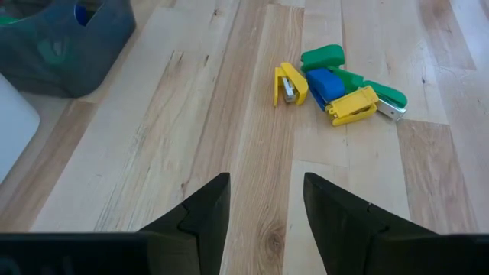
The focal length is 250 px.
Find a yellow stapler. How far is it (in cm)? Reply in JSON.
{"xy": [289, 79], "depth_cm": 21.8}
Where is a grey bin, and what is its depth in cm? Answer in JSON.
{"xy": [58, 53], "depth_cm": 19.3}
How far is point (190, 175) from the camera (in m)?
0.189
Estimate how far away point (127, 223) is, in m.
0.171
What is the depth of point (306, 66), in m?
0.229
